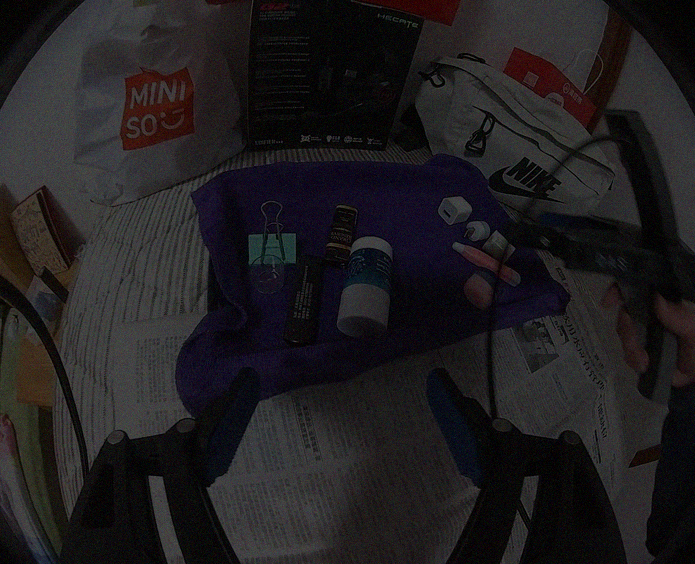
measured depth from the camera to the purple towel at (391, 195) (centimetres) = 29.6
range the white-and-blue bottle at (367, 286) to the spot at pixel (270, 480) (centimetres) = 15.0
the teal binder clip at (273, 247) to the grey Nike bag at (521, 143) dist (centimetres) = 36.7
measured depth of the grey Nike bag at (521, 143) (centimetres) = 26.8
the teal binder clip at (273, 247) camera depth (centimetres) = 21.7
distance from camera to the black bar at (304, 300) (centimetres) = 19.8
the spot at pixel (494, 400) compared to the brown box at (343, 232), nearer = spot at pixel (494, 400)
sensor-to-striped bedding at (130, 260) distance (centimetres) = 21.1
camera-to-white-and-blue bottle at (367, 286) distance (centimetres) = 18.4
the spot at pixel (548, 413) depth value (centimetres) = 18.7
